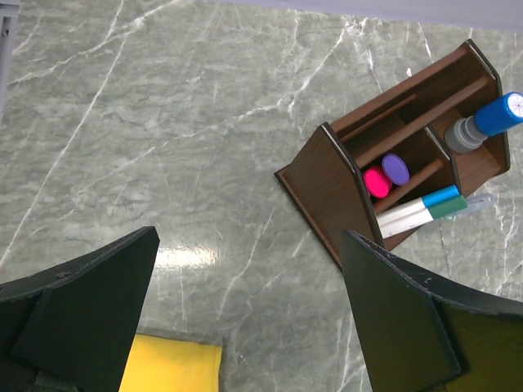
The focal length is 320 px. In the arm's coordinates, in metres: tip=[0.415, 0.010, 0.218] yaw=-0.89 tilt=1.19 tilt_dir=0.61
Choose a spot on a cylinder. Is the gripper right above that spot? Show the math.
Cylinder: at (488, 122)
Spot straight below the gripper: (222, 270)
Gap right in the picture ≈ 0.220 m
Gap up in the picture ≈ 0.120 m
Picture right, in the arm's axes = (cos(yaw), sin(yaw)) = (cos(-0.89), sin(-0.89)) = (0.629, -0.777)
Picture up, in the arm's axes = (-sin(yaw), cos(yaw)) = (0.777, 0.629)
Move = gap right × picture right + gap up × picture up = 0.220 × (0.629, -0.777) + 0.120 × (0.777, 0.629) = (0.232, -0.095) m
Goal = tip + move = (0.415, 0.010) + (0.232, -0.095) = (0.647, -0.085) m
Distance to move = √(0.232² + (-0.095)²) = 0.251 m
Lined up (within 0.02 m)? 0.251 ≥ 0.02, so no
